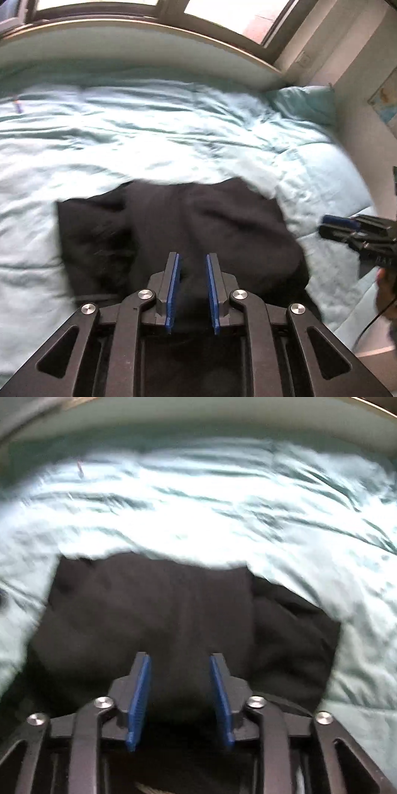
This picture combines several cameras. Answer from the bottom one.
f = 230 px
please estimate depth for the black garment located at (152, 613)
Give it in cm. 26.1 centimetres
between point (35, 602) and point (366, 594) which is further from camera Point (35, 602)
Which one is more distant from the lens: point (38, 578) or point (227, 785)? Point (38, 578)
I'd like to know which is nearer the camera: point (173, 679) or point (282, 727). Point (282, 727)
Point (154, 714) is less than 16 centimetres from camera, true? Yes or no? No
Determine the distance from the black garment located at (152, 613) to point (154, 714). Give it in cm. 11.5 centimetres
How far is point (38, 578) away from point (366, 594) (cm)? 64.3 centimetres
